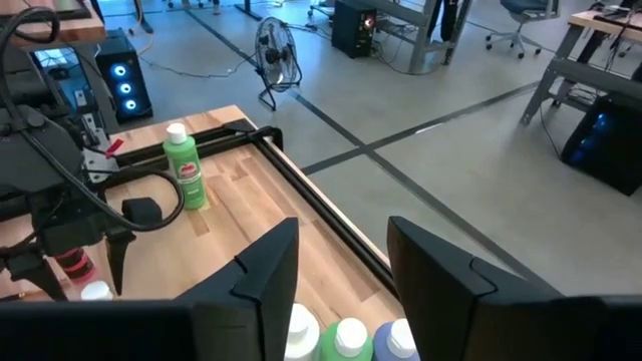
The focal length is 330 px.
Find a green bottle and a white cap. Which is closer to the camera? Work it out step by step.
Green bottle: at (179, 145), depth ≈ 52.4 cm
White cap: at (351, 339), depth ≈ 28.8 cm
Comparison: 28.8 < 52.4
Closer: white cap
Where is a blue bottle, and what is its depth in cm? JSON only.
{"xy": [388, 336], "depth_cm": 30.1}
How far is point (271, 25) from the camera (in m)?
2.512
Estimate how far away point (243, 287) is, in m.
0.062
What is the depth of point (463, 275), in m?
0.068
